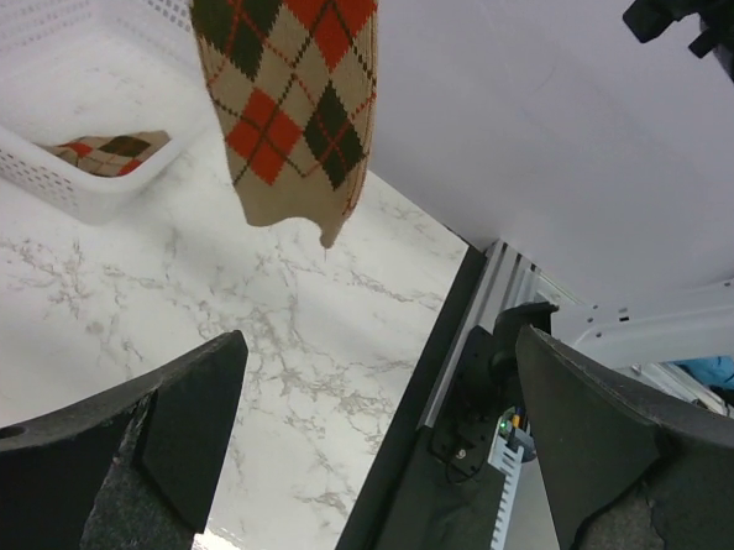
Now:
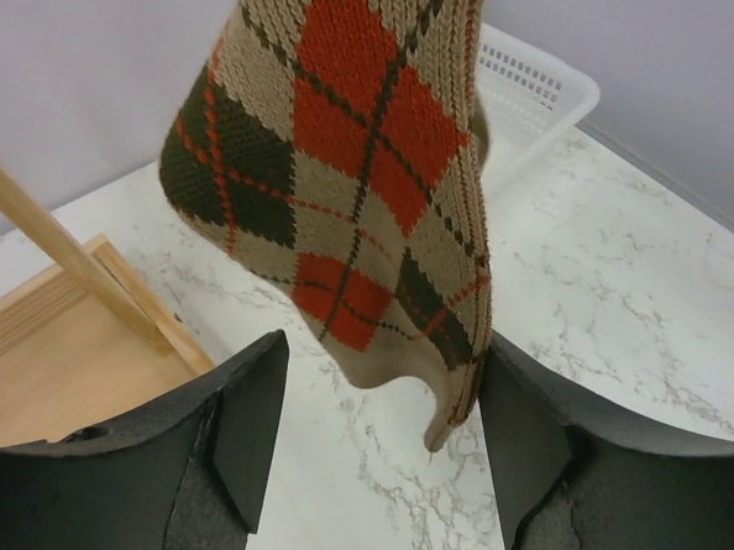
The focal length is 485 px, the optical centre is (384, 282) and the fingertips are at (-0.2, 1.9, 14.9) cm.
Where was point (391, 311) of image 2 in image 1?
[297, 148]
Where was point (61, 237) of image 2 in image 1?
out of view
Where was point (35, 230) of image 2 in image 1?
out of view
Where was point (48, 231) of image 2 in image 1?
out of view
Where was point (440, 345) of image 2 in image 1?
[331, 169]
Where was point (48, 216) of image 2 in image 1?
out of view
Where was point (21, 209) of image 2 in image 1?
out of view
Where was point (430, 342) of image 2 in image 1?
[322, 171]
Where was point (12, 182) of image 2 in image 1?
out of view
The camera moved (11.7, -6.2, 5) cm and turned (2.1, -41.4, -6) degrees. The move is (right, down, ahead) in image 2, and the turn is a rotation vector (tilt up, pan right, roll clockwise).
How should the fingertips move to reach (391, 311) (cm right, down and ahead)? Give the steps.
In image 1: (297, 148)
Lens distortion: small
Corrected for the turn = (297, 148) rotated by (-2.1, 41.4, 6) degrees = (694, 159)
Shift in x = 694 - 391 = 303 px
Pixels from centre = 694 - 384 = 310 px
Depth = (focal length * move right - pixels from centre * move ahead) / shift = (485 * 11.7 - 310 * 5) / 303 = (5674.5 - 1550) / 303 = 4124.5 / 303 = 13.6 cm
Right of the camera = (x - centre x) * depth / focal length = (391 - 384) * 13.6 / 485 = 0.2 cm
Down from the camera = (y - centre y) * depth / focal length = (311 - 282) * 13.6 / 485 = 0.8 cm
From the fingertips = (right, down, depth) - fingertips = (0.2, 0.8, 13.6) - (-0.2, 1.9, 14.9) = (0.4, -1.1, -1.3) cm
Between the fingers? maybe
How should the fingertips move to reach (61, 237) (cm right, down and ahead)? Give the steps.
In image 1: out of view, so can't triangulate
Estimated depth ≈ 31.2 cm
Right of the camera ≈ -21.1 cm
Down from the camera ≈ -2.9 cm
From the fingertips = (right, down, depth) - fingertips = (-21.1, -2.9, 31.2) - (-0.2, 1.9, 14.9) = (-20.9, -4.8, 16.3) cm
Between the fingers? no
